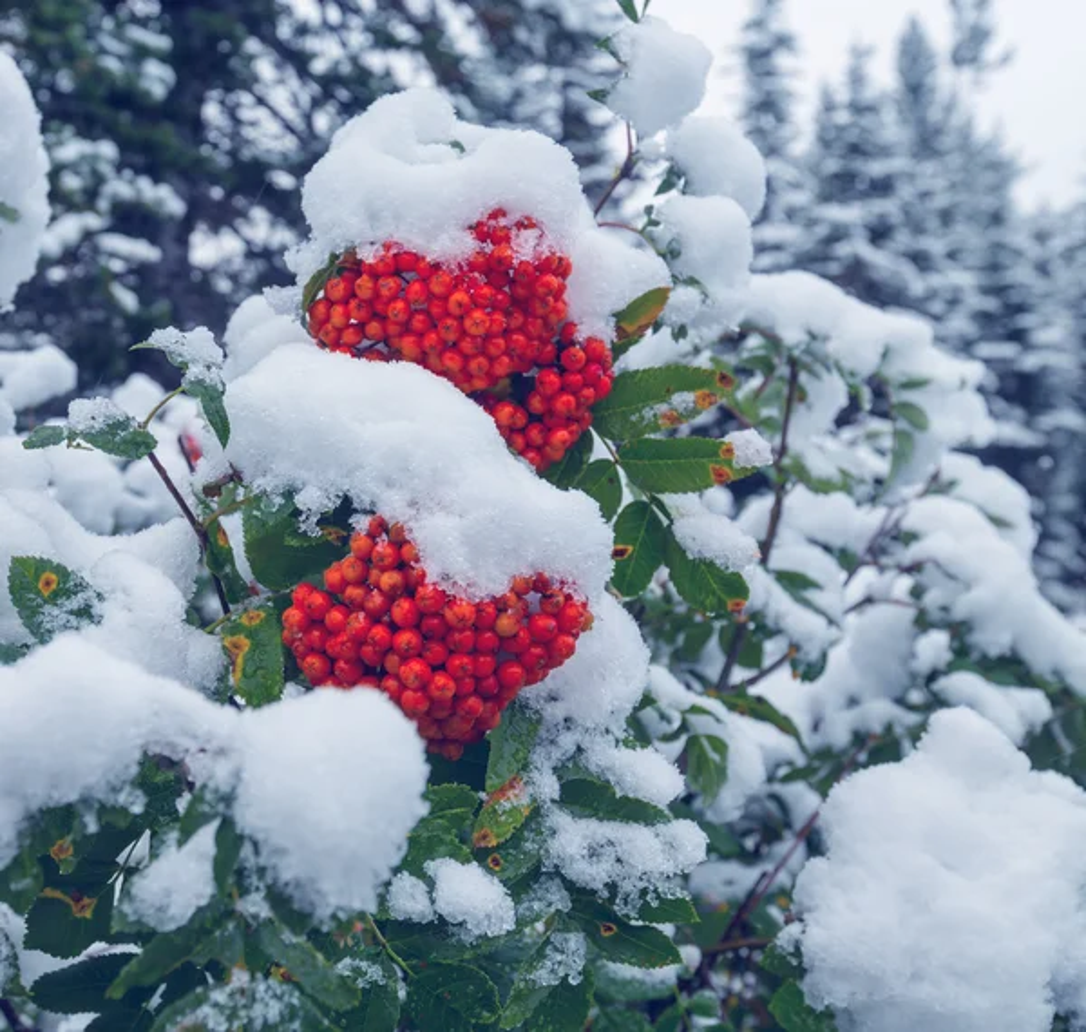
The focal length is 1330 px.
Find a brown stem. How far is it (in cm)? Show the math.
Pixel: (771, 522)
Edges: (728, 688), (793, 359)
Span in pixels = √((793 − 728)² + (688 − 359)²) = 335 px
Actual span ≈ 17.6 cm
Distance = focal length × actual span ÷ span in pixels = 1330 × 17.6 ÷ 335 = 69.9 cm
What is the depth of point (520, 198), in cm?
45.6
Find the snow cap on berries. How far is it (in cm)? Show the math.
Pixel: (458, 191)
Edges: (324, 158), (665, 267)
Span in pixels = √((665 − 324)² + (267 − 158)²) = 358 px
Actual span ≈ 12.5 cm
Distance = focal length × actual span ÷ span in pixels = 1330 × 12.5 ÷ 358 = 46.4 cm
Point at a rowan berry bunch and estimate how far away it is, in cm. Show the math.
Pixel: (476, 328)
Edges: (339, 267), (610, 386)
Span in pixels = √((610 − 339)² + (386 − 267)²) = 296 px
Actual span ≈ 10.0 cm
Distance = focal length × actual span ÷ span in pixels = 1330 × 10.0 ÷ 296 = 44.9 cm
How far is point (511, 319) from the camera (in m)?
0.45
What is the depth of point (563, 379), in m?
0.46
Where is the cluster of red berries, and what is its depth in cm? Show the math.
Pixel: (428, 636)
Edges: (286, 611), (569, 658)
Span in pixels = √((569 − 286)² + (658 − 611)²) = 287 px
Actual span ≈ 8.8 cm
Distance = focal length × actual span ÷ span in pixels = 1330 × 8.8 ÷ 287 = 40.8 cm
